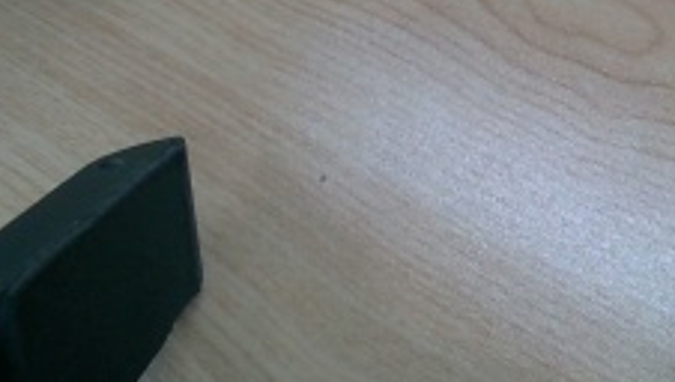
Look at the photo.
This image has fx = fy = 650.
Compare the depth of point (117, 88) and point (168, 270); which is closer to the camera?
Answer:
point (168, 270)
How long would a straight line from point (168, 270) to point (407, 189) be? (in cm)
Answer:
about 3.8 cm
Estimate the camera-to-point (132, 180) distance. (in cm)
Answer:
about 7.7 cm
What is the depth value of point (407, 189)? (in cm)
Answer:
about 10.3 cm
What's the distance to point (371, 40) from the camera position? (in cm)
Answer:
about 11.2 cm
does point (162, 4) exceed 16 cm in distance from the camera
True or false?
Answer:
false
